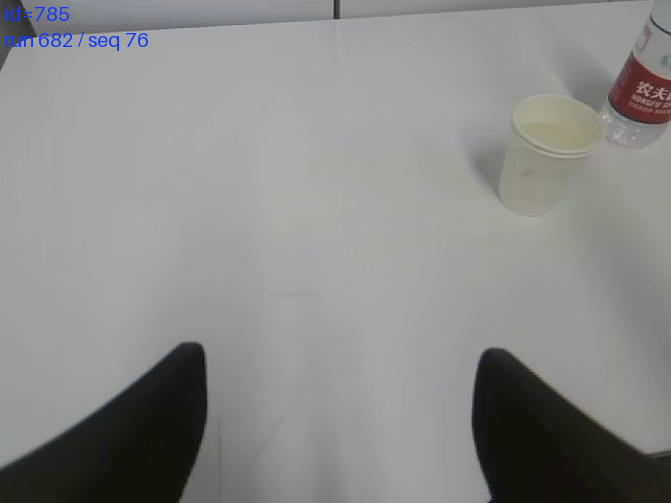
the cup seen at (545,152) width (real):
6cm
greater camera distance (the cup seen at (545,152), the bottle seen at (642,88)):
the bottle
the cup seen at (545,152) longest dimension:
10cm
